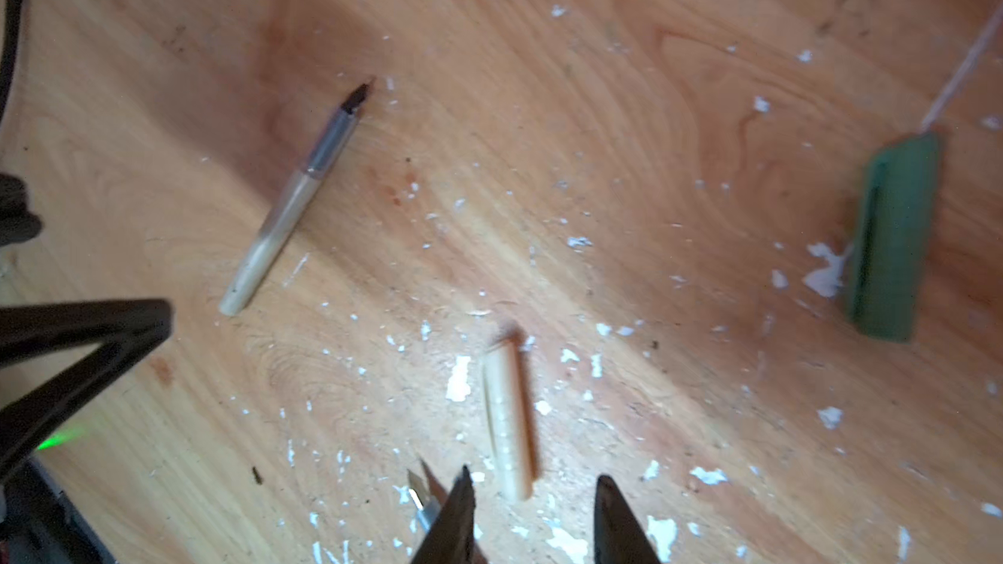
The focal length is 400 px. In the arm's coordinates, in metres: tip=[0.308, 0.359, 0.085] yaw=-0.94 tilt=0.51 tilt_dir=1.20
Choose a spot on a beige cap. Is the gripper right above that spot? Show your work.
Beige cap: pixel (507, 418)
Spot straight below the gripper: (578, 398)
Error right in the picture: about -0.026 m
Error up in the picture: about -0.007 m
Picture right, in the arm's axes = (cos(yaw), sin(yaw)) = (cos(-0.94), sin(-0.94)) = (0.590, -0.808)
Picture up, in the arm's axes = (-sin(yaw), cos(yaw)) = (0.808, 0.590)
Move = error right * picture right + error up * picture up = -0.026 * (0.590, -0.808) + (-0.007) * (0.808, 0.590) = (-0.021, 0.017) m
Target = tip + move = (0.308, 0.359) + (-0.021, 0.017) = (0.287, 0.376) m
Distance to move = sqrt((-0.021)^2 + 0.017^2) = 0.027 m
Lined up (within 0.02 m)? 0.027 >= 0.02, so no
